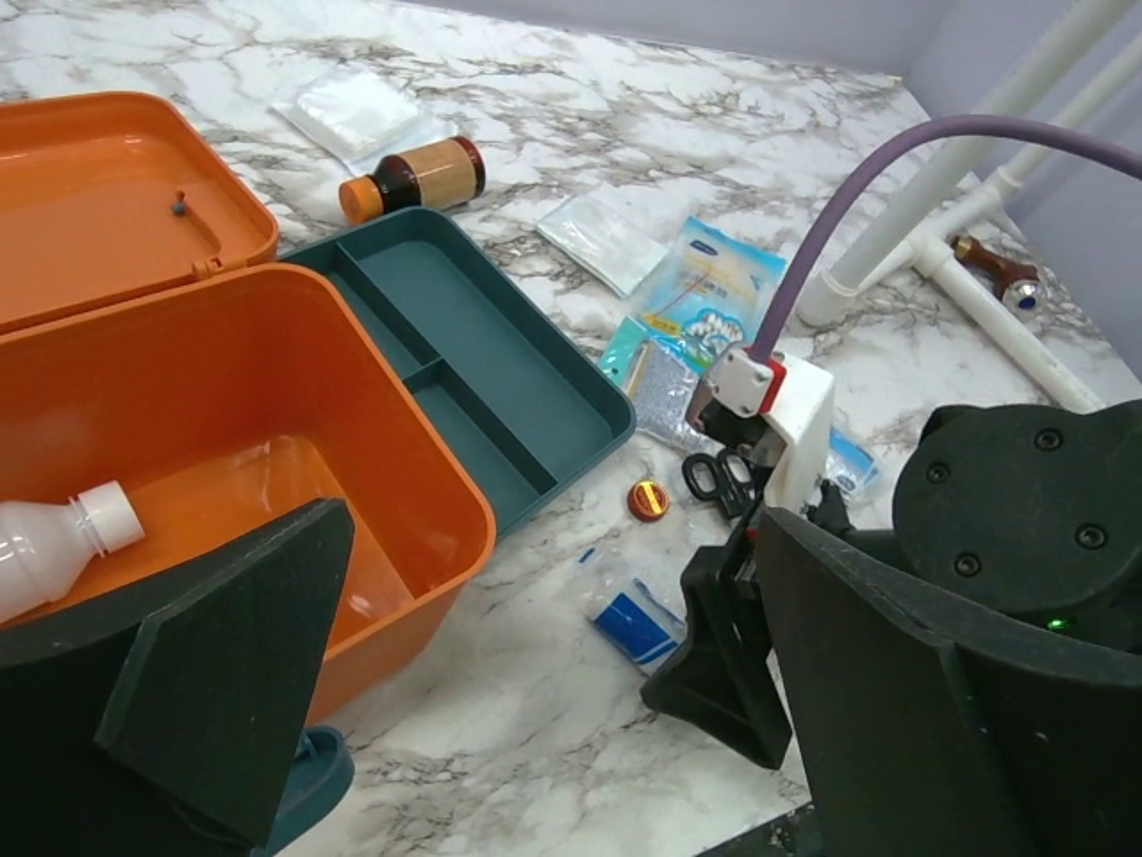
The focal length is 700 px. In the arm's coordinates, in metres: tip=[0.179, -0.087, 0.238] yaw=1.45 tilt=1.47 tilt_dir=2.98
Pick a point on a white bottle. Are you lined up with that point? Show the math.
White bottle: at (49, 543)
Where the gripper would land if it went straight down: (412, 733)
Gap right in the image ≈ -0.160 m
Gap up in the image ≈ 0.054 m
Image right, in the arm's axes = (cos(yaw), sin(yaw)) = (cos(1.45), sin(1.45)) = (0.121, 0.993)
Image up, in the arm's axes = (-sin(yaw), cos(yaw)) = (-0.993, 0.121)
Move = gap right * image right + gap up * image up = -0.160 * (0.121, 0.993) + 0.054 * (-0.993, 0.121) = (-0.073, -0.152) m
New position = tip + move = (0.179, -0.087) + (-0.073, -0.152) = (0.106, -0.239) m
Distance to move = sqrt((-0.073)^2 + (-0.152)^2) = 0.169 m
Lined up (within 0.02 m)? 0.169 >= 0.02, so no
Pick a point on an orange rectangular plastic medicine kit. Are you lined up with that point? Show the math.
Orange rectangular plastic medicine kit: at (191, 370)
Where the gripper would land if it went straight down: (412, 733)
Gap right in the image ≈ -0.121 m
Gap up in the image ≈ 0.124 m
Image right, in the arm's axes = (cos(yaw), sin(yaw)) = (cos(1.45), sin(1.45)) = (0.121, 0.993)
Image up, in the arm's axes = (-sin(yaw), cos(yaw)) = (-0.993, 0.121)
Move = gap right * image right + gap up * image up = -0.121 * (0.121, 0.993) + 0.124 * (-0.993, 0.121) = (-0.138, -0.105) m
New position = tip + move = (0.179, -0.087) + (-0.138, -0.105) = (0.041, -0.192) m
Distance to move = sqrt((-0.138)^2 + (-0.105)^2) = 0.173 m
Lined up (within 0.02 m)? 0.173 >= 0.02, so no
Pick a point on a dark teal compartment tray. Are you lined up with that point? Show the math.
Dark teal compartment tray: at (521, 406)
Where the gripper would land if it went straight down: (412, 733)
Gap right in the image ≈ 0.044 m
Gap up in the image ≈ 0.196 m
Image right, in the arm's axes = (cos(yaw), sin(yaw)) = (cos(1.45), sin(1.45)) = (0.121, 0.993)
Image up, in the arm's axes = (-sin(yaw), cos(yaw)) = (-0.993, 0.121)
Move = gap right * image right + gap up * image up = 0.044 * (0.121, 0.993) + 0.196 * (-0.993, 0.121) = (-0.189, 0.067) m
New position = tip + move = (0.179, -0.087) + (-0.189, 0.067) = (-0.010, -0.020) m
Distance to move = sqrt((-0.189)^2 + 0.067^2) = 0.201 m
Lined up (within 0.02 m)? 0.201 >= 0.02, so no
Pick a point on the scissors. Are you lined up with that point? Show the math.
Scissors: at (723, 477)
Where the gripper would land if it went straight down: (412, 733)
Gap right in the image ≈ 0.179 m
Gap up in the image ≈ 0.165 m
Image right, in the arm's axes = (cos(yaw), sin(yaw)) = (cos(1.45), sin(1.45)) = (0.121, 0.993)
Image up, in the arm's axes = (-sin(yaw), cos(yaw)) = (-0.993, 0.121)
Move = gap right * image right + gap up * image up = 0.179 * (0.121, 0.993) + 0.165 * (-0.993, 0.121) = (-0.142, 0.198) m
New position = tip + move = (0.179, -0.087) + (-0.142, 0.198) = (0.037, 0.111) m
Distance to move = sqrt((-0.142)^2 + 0.198^2) = 0.244 m
Lined up (within 0.02 m)? 0.244 >= 0.02, so no
